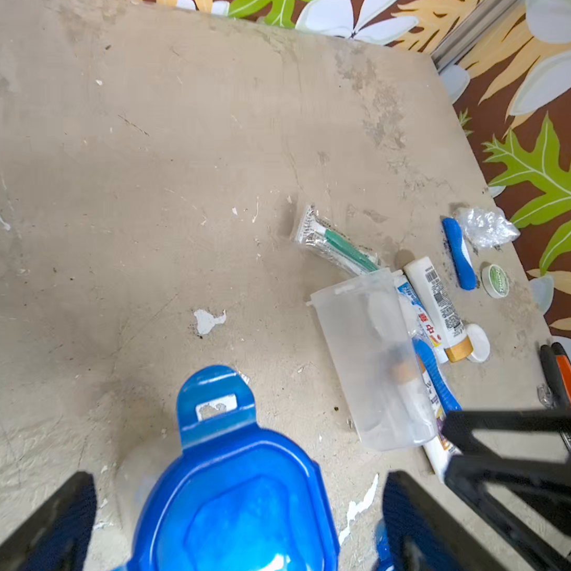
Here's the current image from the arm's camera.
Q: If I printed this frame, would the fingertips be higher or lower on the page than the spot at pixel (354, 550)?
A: higher
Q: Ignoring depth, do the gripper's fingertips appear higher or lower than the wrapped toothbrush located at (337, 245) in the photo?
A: lower
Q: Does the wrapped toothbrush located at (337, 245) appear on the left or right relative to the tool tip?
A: right
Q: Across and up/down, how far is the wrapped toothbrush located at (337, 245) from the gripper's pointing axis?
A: right 98 mm, down 35 mm
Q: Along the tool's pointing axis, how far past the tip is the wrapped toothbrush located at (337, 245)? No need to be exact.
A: 288 mm
